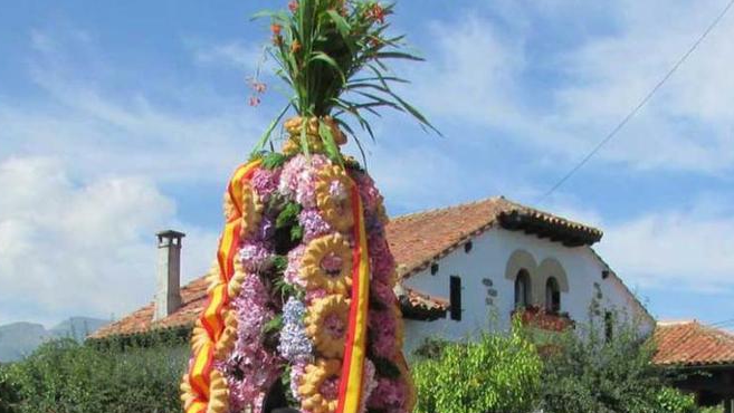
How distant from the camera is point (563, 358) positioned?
2166 centimetres

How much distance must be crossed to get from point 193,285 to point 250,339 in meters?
25.7

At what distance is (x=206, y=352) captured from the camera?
6.77 metres

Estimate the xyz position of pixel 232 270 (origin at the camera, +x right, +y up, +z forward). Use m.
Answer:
(-0.79, -0.38, 6.80)

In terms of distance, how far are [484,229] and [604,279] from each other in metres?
6.21

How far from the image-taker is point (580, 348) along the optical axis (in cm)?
2165

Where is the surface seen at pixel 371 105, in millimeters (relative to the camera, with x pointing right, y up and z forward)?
(28, 628, 7146)

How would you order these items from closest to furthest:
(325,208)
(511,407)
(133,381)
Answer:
1. (325,208)
2. (511,407)
3. (133,381)

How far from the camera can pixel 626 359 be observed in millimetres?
21236

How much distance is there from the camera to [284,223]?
683 cm

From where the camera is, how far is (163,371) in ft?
75.7

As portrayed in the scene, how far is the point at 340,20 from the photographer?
6717mm

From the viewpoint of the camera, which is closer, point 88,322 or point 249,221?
point 249,221

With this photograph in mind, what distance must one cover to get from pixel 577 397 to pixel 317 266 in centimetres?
1518

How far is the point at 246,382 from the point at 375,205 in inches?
52.6

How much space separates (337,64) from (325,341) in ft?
5.55

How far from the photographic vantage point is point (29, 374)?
23.8m

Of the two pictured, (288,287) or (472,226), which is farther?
(472,226)

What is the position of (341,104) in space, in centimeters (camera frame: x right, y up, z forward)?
(-16, 63, 714)

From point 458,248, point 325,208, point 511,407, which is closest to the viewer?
point 325,208

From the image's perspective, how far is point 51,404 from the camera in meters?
22.9

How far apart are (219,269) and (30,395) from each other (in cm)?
1716

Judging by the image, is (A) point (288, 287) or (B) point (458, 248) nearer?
(A) point (288, 287)
